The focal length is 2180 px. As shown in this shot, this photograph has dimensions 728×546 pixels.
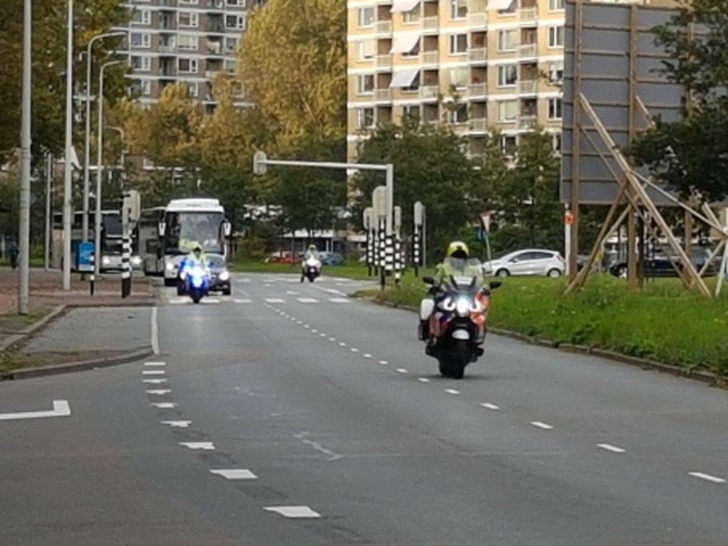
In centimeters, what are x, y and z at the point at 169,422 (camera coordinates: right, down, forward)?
(-186, 143, 2103)

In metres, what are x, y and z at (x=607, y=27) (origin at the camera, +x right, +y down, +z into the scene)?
(5.50, -5.54, 48.99)

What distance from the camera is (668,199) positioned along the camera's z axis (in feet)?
171

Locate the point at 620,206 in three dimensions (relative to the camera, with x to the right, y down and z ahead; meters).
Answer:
(6.07, -1.58, 51.44)

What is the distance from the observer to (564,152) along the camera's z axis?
4906 centimetres

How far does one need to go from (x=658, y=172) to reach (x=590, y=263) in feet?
9.69

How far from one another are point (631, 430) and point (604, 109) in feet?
97.7

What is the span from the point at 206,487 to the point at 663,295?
115 ft

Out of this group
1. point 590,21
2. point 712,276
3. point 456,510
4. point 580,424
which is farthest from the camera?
point 712,276

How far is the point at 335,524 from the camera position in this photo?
1313cm

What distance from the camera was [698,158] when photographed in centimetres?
4774

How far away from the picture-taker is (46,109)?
66057mm

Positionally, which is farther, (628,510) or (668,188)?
(668,188)

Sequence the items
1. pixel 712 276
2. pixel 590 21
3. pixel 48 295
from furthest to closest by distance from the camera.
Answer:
1. pixel 712 276
2. pixel 48 295
3. pixel 590 21

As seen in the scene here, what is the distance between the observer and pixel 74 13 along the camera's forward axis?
7003cm

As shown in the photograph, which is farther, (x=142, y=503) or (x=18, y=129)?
(x=18, y=129)

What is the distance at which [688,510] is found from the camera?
1399 centimetres

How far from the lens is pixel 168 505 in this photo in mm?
14152

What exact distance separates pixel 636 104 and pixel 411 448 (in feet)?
106

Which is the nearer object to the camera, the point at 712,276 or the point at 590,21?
the point at 590,21

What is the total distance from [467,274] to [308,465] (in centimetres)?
1124

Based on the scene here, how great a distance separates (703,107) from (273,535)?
122 ft

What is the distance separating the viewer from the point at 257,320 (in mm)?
48694
